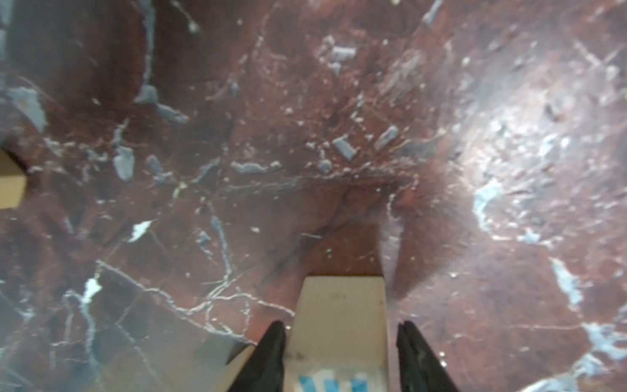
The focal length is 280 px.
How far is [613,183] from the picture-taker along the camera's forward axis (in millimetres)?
68

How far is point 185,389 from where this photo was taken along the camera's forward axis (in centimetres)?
17.7

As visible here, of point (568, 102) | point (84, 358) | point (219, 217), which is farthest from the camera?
point (84, 358)

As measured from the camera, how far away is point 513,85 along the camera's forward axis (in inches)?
2.45

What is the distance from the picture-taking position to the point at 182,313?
0.139 meters

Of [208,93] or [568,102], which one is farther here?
[208,93]

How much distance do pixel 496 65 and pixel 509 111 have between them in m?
0.012

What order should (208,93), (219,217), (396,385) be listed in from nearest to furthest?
(208,93), (219,217), (396,385)

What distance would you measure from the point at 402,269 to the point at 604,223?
0.195 feet

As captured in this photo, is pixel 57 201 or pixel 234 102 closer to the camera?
pixel 234 102

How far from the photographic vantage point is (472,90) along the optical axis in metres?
0.065

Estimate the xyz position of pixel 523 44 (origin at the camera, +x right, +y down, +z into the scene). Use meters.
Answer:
(0.048, -0.032, 0.058)

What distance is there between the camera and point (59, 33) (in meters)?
0.083

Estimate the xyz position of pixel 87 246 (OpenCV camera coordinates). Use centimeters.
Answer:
(-9.2, 1.9, 12.9)

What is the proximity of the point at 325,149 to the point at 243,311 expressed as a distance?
0.268 feet

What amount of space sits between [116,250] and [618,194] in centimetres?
17.3

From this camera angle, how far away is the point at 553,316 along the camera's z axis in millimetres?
94

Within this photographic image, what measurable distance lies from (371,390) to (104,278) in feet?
0.400

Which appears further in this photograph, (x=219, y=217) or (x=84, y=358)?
(x=84, y=358)

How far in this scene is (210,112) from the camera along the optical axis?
84mm

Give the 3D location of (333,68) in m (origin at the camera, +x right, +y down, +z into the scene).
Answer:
(0.005, -0.031, 0.070)

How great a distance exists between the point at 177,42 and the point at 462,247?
0.100 m

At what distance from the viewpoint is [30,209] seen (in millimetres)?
124
